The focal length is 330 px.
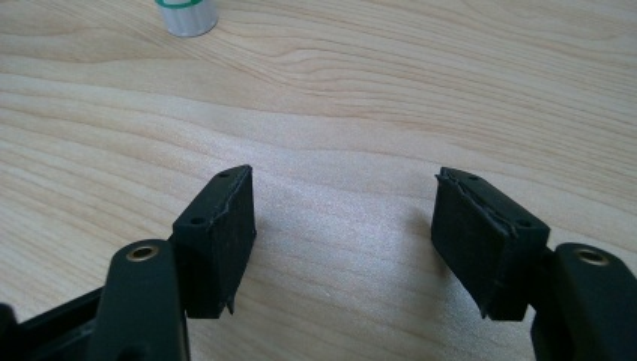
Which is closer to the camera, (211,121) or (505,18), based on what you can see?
(211,121)

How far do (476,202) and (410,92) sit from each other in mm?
73

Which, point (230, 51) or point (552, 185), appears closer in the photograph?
point (552, 185)

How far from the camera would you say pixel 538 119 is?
0.426 ft

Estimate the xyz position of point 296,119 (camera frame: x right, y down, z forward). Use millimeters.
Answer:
(-8, -24, 128)

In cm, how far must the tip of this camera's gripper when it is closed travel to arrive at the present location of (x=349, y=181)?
0.9

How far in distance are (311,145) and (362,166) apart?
21 mm

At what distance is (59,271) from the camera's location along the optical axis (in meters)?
0.098

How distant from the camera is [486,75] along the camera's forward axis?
0.141m

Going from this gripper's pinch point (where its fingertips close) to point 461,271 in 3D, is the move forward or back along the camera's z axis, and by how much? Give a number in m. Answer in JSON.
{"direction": "back", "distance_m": 0.032}

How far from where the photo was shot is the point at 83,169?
0.381ft

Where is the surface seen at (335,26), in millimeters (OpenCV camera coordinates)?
(9, -74, 156)

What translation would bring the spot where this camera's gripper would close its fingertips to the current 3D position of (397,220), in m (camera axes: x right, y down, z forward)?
(0.018, 0.005, -0.004)

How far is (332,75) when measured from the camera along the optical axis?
0.459ft

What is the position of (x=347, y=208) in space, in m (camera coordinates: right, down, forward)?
(0.010, 0.009, 0.110)

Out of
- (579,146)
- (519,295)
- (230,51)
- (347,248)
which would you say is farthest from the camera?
(230,51)

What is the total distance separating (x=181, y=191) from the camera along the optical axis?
4.42 inches

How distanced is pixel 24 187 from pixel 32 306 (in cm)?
4.3

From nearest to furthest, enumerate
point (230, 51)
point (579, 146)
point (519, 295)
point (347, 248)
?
point (519, 295)
point (347, 248)
point (579, 146)
point (230, 51)

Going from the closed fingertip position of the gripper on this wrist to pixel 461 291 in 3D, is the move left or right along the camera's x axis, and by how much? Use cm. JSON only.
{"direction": "right", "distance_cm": 3.4}

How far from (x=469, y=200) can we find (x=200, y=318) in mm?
66

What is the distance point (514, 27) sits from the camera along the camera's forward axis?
0.157 meters

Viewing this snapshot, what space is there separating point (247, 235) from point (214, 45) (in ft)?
0.332

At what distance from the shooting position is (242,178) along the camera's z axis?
8.6 centimetres

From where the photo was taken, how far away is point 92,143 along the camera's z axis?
0.122m

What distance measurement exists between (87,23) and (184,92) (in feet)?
0.233

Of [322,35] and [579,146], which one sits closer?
[579,146]
